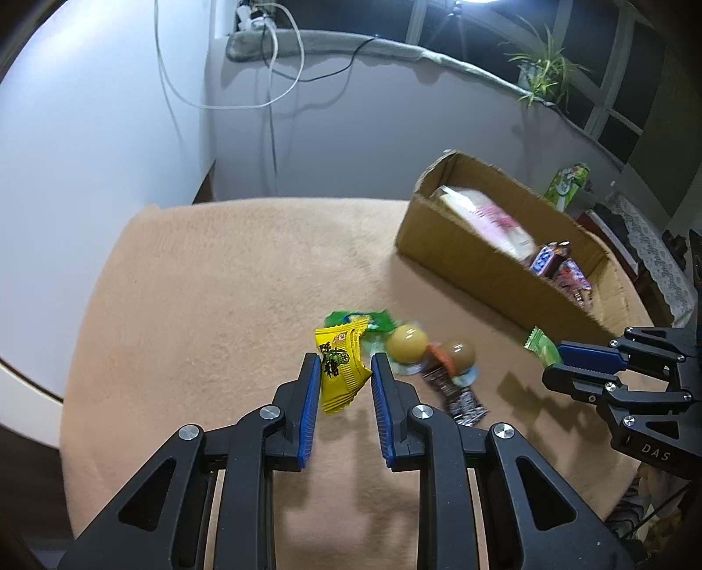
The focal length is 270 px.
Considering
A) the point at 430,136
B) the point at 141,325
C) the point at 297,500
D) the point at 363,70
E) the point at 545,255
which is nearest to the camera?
the point at 297,500

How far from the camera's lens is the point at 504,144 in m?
0.619

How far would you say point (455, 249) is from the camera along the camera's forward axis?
0.195 meters

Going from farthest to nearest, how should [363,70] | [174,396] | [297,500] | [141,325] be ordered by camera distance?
[363,70]
[141,325]
[174,396]
[297,500]

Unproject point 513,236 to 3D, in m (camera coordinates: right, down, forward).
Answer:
(0.156, -0.052, 0.215)

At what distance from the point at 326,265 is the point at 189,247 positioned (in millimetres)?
126

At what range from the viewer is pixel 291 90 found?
471mm

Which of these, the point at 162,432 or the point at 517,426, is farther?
the point at 517,426

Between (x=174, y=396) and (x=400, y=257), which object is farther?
(x=400, y=257)

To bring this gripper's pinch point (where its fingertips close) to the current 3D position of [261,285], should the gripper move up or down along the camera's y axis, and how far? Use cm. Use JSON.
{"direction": "up", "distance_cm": 3.9}

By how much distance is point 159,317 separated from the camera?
6.50 inches

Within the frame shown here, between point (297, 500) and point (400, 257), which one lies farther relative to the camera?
point (400, 257)

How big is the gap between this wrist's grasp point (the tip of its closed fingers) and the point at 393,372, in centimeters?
5.5

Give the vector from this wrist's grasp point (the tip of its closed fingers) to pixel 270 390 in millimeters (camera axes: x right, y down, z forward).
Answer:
(-46, 26, 21)

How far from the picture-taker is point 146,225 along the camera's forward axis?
220 mm

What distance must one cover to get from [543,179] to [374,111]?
2.211 feet

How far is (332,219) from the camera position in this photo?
0.254 meters

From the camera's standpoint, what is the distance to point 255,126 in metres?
0.527

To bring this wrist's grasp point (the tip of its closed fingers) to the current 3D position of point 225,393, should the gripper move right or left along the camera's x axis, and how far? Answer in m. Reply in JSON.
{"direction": "left", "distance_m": 0.073}

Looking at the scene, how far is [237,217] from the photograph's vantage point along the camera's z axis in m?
0.239

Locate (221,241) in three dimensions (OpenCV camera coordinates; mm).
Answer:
(-111, -44, 219)

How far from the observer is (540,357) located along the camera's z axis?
13.8 cm

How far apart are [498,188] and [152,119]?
46.9 centimetres

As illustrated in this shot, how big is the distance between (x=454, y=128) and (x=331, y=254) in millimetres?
614

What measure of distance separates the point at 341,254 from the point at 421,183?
0.299ft

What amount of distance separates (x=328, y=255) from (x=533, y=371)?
0.206 metres

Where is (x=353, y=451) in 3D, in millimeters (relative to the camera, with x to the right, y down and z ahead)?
(4, 92, 136)
